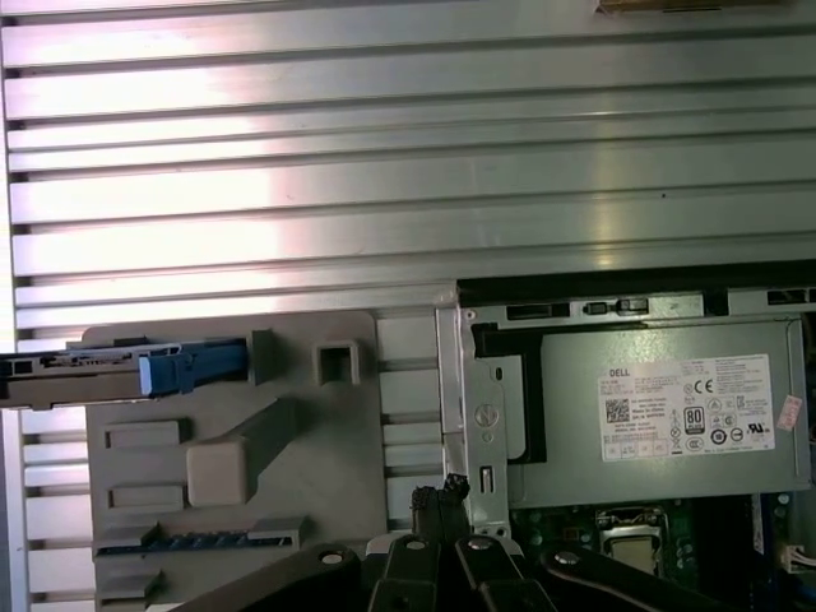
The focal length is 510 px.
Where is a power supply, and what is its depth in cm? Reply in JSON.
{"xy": [664, 422], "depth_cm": 22.1}
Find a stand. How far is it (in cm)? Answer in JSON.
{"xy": [320, 509], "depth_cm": 37.2}
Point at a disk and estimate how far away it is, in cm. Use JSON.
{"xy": [78, 375], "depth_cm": 22.5}
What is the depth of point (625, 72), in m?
0.380
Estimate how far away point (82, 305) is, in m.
0.380
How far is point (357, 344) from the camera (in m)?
0.338
